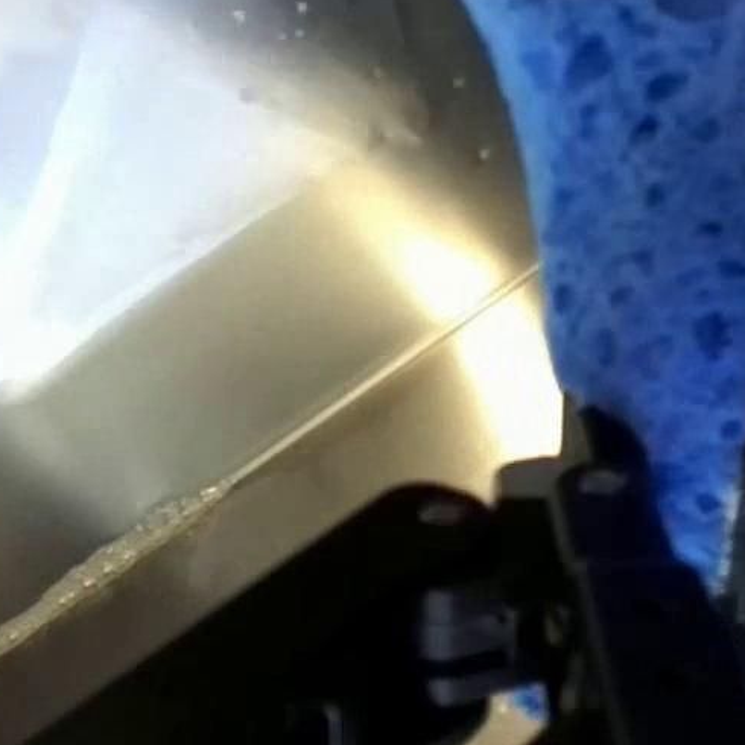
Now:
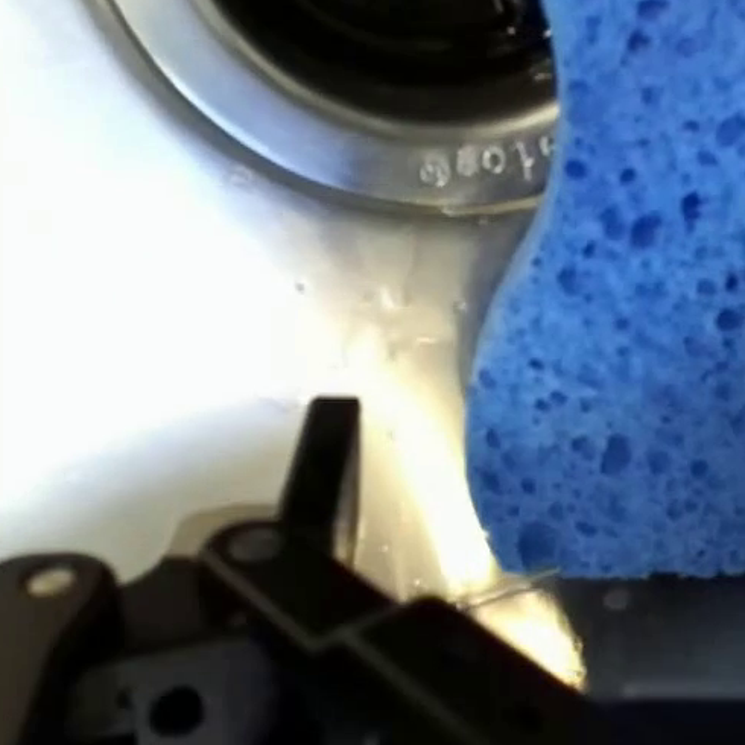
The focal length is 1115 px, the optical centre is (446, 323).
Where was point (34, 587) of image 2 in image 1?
on the gripper
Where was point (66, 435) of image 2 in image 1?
[132, 211]
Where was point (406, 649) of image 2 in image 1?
on the gripper
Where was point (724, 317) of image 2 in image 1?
moved
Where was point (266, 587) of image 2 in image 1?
on the gripper
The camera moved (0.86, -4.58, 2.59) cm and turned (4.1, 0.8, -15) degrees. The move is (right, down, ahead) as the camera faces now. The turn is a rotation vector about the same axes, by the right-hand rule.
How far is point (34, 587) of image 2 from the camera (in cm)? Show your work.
Match in image 1: it moves with the camera, so can't triangulate
Estimated depth ≈ 10.5 cm
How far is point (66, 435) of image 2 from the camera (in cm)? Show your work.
Match in image 1: (132, 211)
Lens distortion: small
Without the rotation = (132, 211) rotated by (-4.1, -0.8, 15) degrees = (147, 211)
Parallax in y = 211 - 435 = -224 px
Pixels from centre = 211 - 323 = -112 px
Depth = (focal length * move down - pixels from centre * move ahead) / parallax = (1115 * (-4.58) - (-112) * 2.59) / (-224) = (-5106.7 - (-290.08)) / (-224) = -4816.62 / (-224) = 21.5 cm
